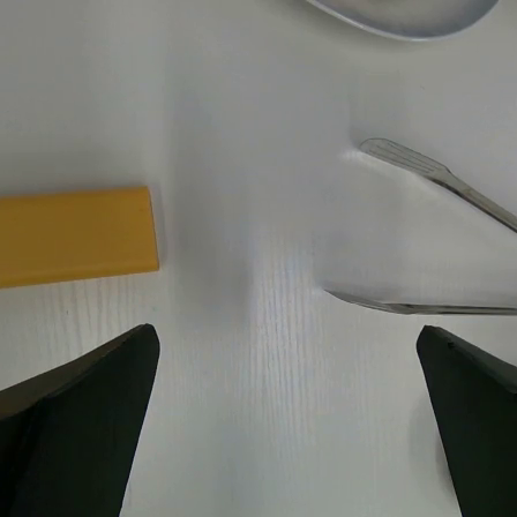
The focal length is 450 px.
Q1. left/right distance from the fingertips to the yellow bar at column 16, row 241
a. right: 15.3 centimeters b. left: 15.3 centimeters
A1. b

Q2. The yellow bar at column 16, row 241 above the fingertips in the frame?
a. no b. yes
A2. b

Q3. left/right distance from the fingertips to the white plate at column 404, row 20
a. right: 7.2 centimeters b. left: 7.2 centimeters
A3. a

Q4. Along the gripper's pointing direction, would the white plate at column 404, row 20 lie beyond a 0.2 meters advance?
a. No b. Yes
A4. b

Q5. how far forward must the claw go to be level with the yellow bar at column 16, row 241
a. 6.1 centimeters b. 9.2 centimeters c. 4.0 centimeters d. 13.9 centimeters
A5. b

